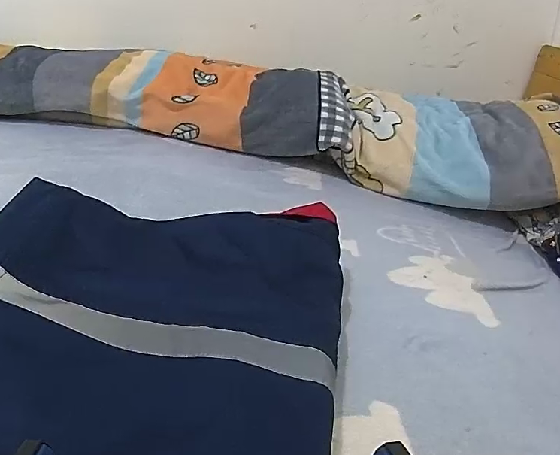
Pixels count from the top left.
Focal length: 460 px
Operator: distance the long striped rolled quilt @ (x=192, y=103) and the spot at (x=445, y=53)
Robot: 80.8 cm
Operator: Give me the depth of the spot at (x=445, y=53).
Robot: 116.0 cm
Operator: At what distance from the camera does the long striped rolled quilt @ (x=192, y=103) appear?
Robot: 69.6 cm
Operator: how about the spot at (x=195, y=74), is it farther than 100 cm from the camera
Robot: No
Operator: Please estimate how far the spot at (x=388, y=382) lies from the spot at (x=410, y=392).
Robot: 1.8 cm
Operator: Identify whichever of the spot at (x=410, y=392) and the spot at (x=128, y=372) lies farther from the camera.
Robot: The spot at (x=410, y=392)
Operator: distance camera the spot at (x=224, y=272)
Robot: 30.5 cm
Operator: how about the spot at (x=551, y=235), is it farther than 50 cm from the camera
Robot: Yes
